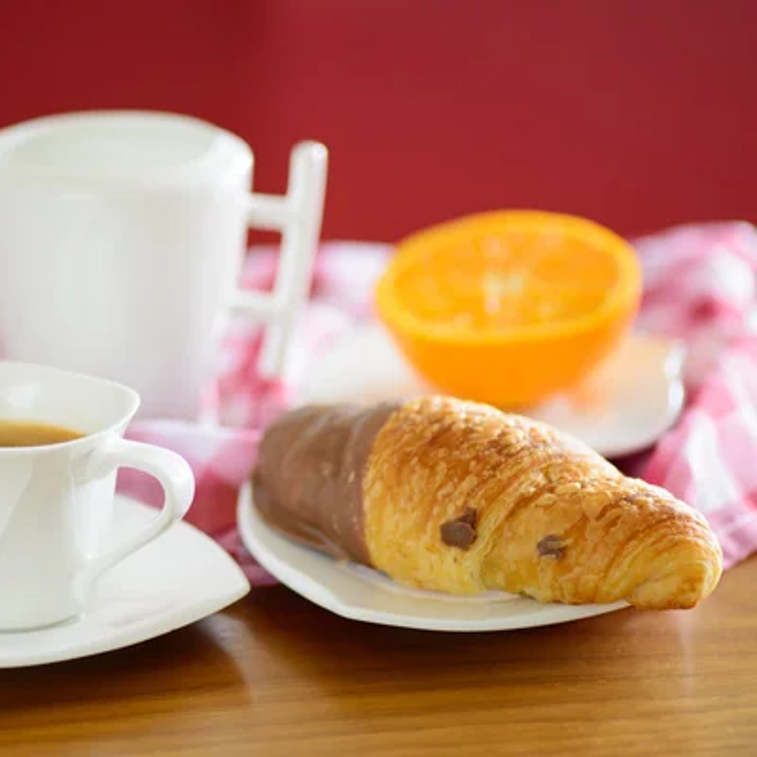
the croissant at (479, 504) or the orange half at (510, 303) nearer camera: croissant
Distance (the orange half at (510, 303), the croissant at (479, 504)) (centimeters): 20.1
the spot at pixel (513, 633) vs the spot at pixel (540, 354) nearer: spot at pixel (513, 633)
estimated 3D distance, the spot at pixel (540, 354) to the spot at pixel (513, 633) (centimeters): 15.7
the spot at pixel (744, 430) → the spot at pixel (53, 277) length (centimeters): 24.0
depth to the spot at pixel (53, 277) (centimeters): 76.2
the spot at pixel (744, 430) range from camera (centimeters): 75.1
